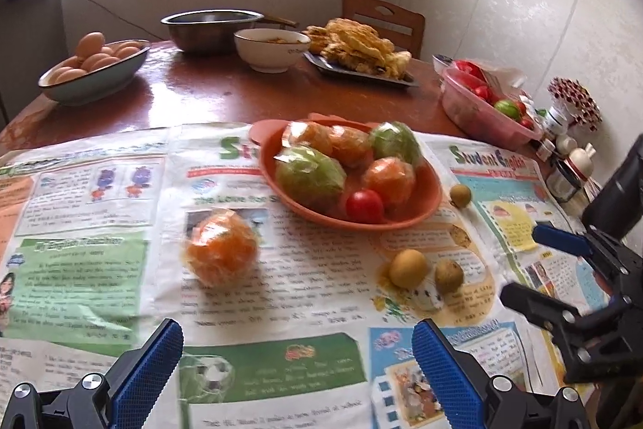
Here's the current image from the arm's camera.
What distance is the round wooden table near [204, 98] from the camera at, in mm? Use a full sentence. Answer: Looking through the camera, the round wooden table near [204, 98] is about 304 mm away.
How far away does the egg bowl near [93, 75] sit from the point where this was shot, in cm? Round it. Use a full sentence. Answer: The estimated depth of the egg bowl near [93, 75] from the camera is 24 cm.
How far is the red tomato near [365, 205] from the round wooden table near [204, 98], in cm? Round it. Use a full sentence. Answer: The Euclidean distance from the red tomato near [365, 205] to the round wooden table near [204, 98] measures 25 cm.
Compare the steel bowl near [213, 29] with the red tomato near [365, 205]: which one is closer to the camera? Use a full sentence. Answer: Between the steel bowl near [213, 29] and the red tomato near [365, 205], the one closer to the camera is the red tomato.
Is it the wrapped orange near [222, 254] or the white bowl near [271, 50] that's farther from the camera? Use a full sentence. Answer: Of the wrapped orange near [222, 254] and the white bowl near [271, 50], the one sitting further away is the white bowl.
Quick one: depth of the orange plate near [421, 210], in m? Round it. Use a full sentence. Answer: From the viewpoint of this photo, the orange plate near [421, 210] is 0.21 m away.
